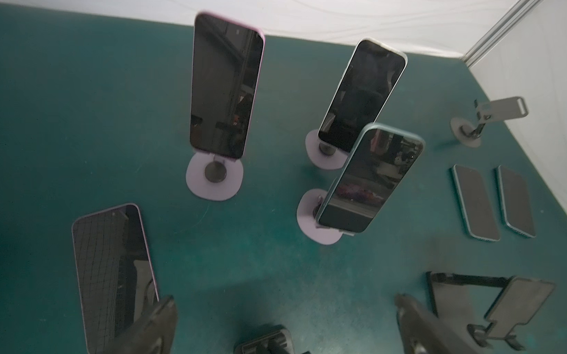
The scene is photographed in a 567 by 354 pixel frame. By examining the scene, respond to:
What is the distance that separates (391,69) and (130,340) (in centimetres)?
35.6

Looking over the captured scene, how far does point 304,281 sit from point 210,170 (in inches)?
8.02

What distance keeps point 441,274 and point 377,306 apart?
121 mm

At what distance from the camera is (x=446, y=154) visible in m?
0.506

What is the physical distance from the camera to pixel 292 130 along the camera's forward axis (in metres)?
0.428

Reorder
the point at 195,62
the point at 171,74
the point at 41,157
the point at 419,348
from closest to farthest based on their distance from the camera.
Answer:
the point at 419,348
the point at 195,62
the point at 41,157
the point at 171,74

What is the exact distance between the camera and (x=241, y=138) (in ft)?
0.894

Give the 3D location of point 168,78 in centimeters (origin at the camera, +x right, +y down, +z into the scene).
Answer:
(-19.9, -16.1, 40.7)

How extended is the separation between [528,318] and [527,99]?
1.969 feet

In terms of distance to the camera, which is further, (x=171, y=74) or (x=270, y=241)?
(x=171, y=74)

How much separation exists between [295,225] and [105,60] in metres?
0.404

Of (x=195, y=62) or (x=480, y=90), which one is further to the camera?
(x=480, y=90)

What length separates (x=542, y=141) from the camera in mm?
593

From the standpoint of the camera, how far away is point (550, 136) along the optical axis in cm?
57.7

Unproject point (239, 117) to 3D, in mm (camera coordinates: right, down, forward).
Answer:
(-49, -63, 262)

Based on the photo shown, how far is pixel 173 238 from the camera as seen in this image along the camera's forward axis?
0.304 m

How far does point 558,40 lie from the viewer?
55.5 centimetres

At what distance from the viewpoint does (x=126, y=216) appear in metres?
0.299

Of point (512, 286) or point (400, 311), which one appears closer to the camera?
point (400, 311)

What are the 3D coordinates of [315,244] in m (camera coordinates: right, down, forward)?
(0.048, 0.096, 0.347)

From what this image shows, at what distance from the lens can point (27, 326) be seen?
23.6cm

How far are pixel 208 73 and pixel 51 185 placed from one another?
0.811ft

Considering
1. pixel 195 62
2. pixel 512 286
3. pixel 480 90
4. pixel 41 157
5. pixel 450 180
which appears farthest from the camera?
pixel 480 90
